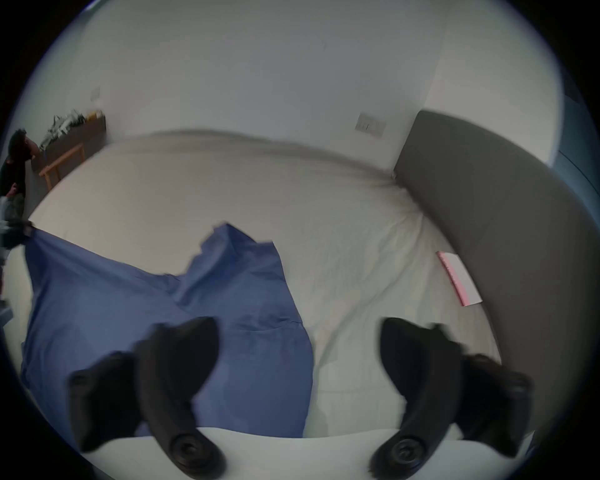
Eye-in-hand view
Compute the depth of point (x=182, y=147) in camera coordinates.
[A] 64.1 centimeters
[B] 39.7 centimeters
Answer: A
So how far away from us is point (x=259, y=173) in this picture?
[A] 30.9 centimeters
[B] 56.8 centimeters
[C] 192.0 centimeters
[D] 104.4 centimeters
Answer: B
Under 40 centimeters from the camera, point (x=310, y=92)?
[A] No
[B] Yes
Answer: A
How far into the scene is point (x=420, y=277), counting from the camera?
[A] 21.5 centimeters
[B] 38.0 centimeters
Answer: B
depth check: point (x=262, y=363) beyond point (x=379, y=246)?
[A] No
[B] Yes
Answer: A
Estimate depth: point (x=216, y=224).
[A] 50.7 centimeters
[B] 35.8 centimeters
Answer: B
